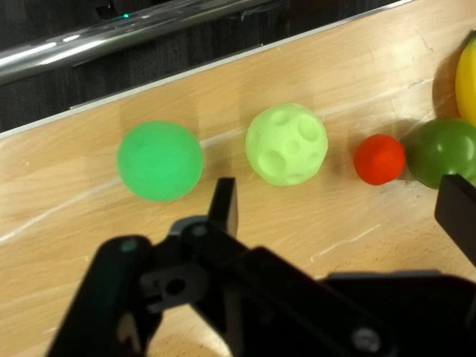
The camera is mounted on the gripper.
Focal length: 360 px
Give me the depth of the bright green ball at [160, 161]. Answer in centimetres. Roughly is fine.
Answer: Close to 24 cm.
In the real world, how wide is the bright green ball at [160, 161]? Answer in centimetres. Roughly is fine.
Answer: It's about 6 cm across.
